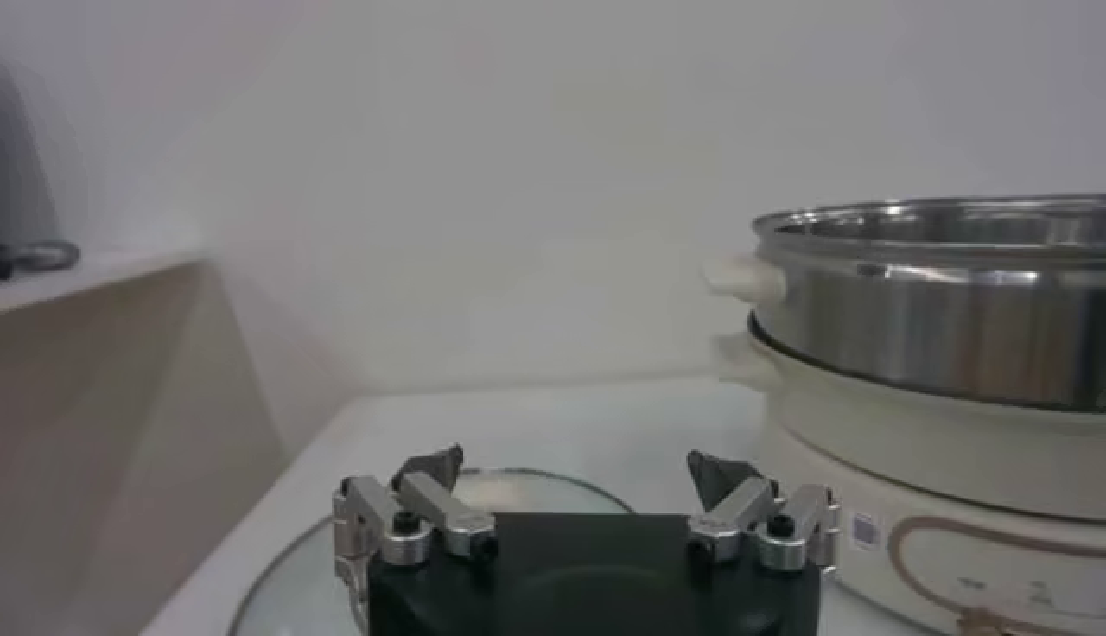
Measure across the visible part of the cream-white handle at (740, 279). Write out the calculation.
Physical span ≈ 4.8 cm
Opposite edges: (704, 279), (785, 279)
Apparent span = 785 − 704 = 81 px
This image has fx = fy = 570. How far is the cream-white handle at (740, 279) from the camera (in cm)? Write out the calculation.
Depth = focal length × physical span ÷ apparent span = 570 × 4.8 ÷ 81 = 33.8 cm
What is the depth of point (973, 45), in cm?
62.9
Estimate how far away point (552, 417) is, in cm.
62.5
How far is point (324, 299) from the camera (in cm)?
72.3
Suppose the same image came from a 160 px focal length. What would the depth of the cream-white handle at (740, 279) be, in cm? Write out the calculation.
Depth = focal length × physical span ÷ apparent span = 160 × 4.8 ÷ 81 = 9.5 cm
